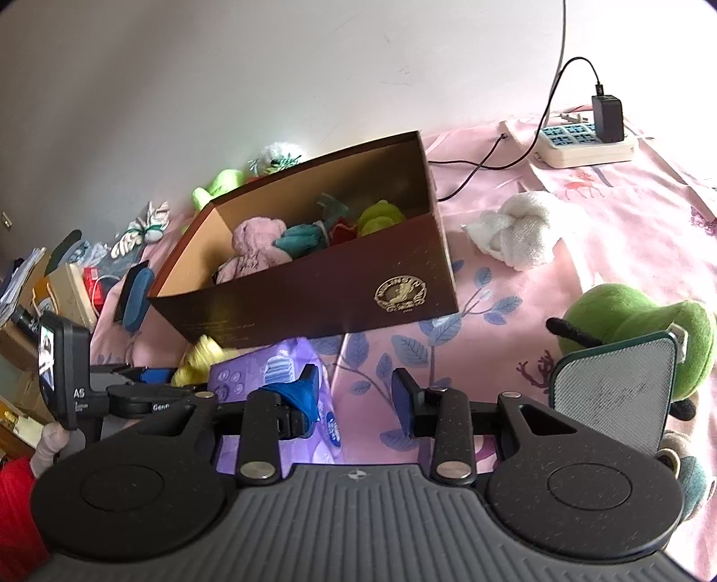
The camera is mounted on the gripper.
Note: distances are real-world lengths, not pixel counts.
The vector from the spot at <525, 353> to the spot at <286, 373> has a length of 19.2 centimeters.
The vector from the spot at <128, 192> to the spot at <322, 412> has a length of 90.2 centimeters.
The vector from the spot at <291, 120> to the spot at <123, 133> has a length of 47.0 centimeters.
Of the spot at <123, 133> and the spot at <322, 412>, the one nearer the lens is the spot at <322, 412>.
The camera sees the spot at <286, 373> at a depth of 24.5 centimeters.
